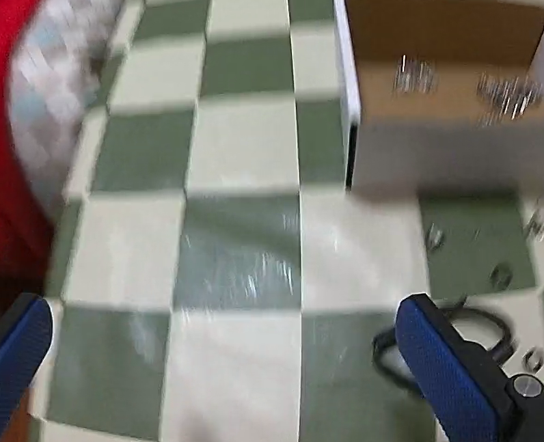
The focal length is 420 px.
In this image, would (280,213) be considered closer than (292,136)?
Yes

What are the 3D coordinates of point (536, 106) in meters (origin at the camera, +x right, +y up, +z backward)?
(0.214, 0.082, -0.277)

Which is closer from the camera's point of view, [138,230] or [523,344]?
[523,344]

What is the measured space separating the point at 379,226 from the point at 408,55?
0.145 metres

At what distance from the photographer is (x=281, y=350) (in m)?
0.227

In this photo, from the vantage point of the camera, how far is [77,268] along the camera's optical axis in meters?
0.258

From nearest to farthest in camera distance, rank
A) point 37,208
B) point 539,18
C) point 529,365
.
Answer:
point 529,365
point 539,18
point 37,208

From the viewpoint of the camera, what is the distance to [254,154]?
0.937 feet

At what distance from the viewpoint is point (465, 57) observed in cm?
29.5

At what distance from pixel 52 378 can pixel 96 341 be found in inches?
1.57

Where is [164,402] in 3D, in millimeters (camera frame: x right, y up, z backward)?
(-58, -105, -218)

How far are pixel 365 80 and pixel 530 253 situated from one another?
175 millimetres

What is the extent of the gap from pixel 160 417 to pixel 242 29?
31.6cm

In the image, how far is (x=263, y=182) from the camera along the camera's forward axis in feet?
0.902

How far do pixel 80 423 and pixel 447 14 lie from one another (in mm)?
367

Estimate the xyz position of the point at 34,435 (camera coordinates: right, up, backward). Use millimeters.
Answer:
(-142, -141, -208)

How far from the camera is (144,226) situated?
26.8 cm

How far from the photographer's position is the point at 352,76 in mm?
214

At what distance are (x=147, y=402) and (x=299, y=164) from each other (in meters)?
0.178

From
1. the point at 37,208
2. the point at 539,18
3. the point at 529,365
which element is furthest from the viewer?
the point at 37,208

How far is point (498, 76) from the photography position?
29.5 cm

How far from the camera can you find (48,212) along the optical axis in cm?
40.0

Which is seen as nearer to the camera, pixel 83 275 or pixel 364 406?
pixel 364 406
